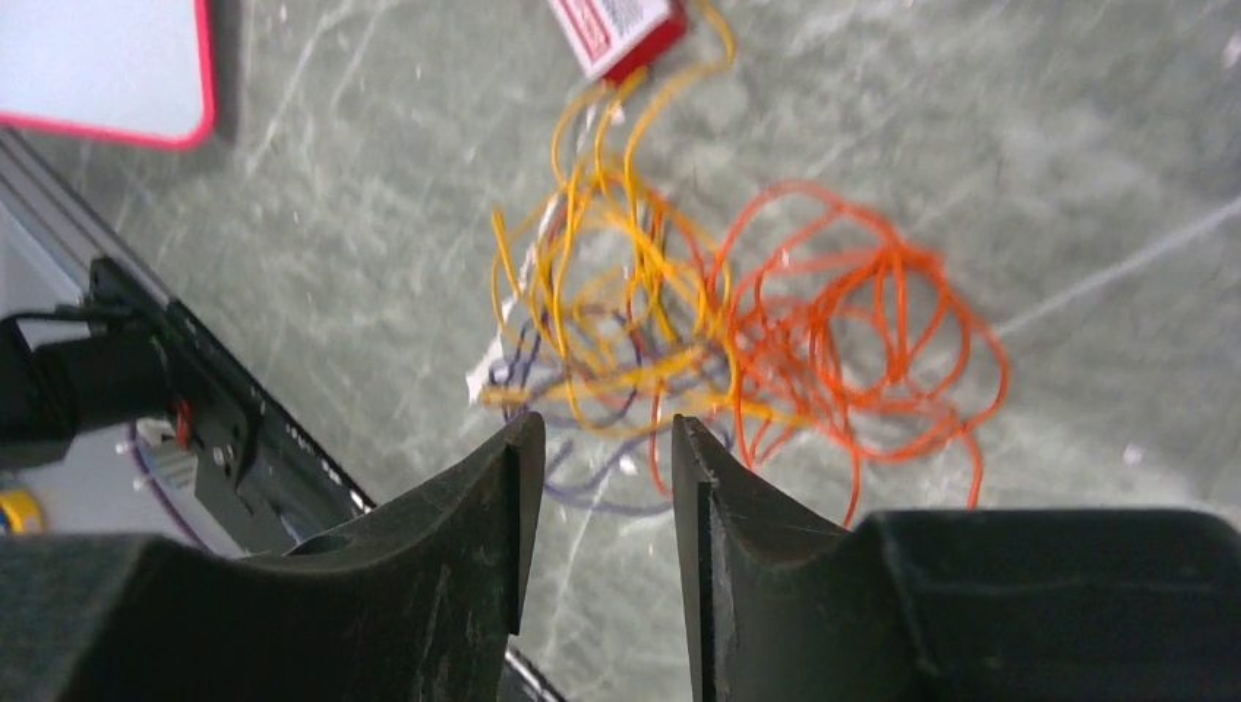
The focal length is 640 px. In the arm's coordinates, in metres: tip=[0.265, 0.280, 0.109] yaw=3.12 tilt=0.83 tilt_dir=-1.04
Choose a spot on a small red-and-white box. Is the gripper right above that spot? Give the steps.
Small red-and-white box: pixel (618, 29)
Spot straight below the gripper: (749, 355)
Gap right in the image ≈ -0.042 m
Gap up in the image ≈ 0.113 m
Image right, in the arm's axes = (cos(yaw), sin(yaw)) = (cos(3.12), sin(3.12)) = (-1.000, 0.022)
Image up, in the arm's axes = (-sin(yaw), cos(yaw)) = (-0.022, -1.000)
Move = gap right · image right + gap up · image up = -0.042 · (-1.000, 0.022) + 0.113 · (-0.022, -1.000) = (0.040, -0.114) m
New position = tip + move = (0.265, 0.280) + (0.040, -0.114) = (0.305, 0.166) m
Distance to move = √(0.040² + (-0.114)²) = 0.121 m
Lined up (within 0.02 m)? 0.121 ≥ 0.02, so no
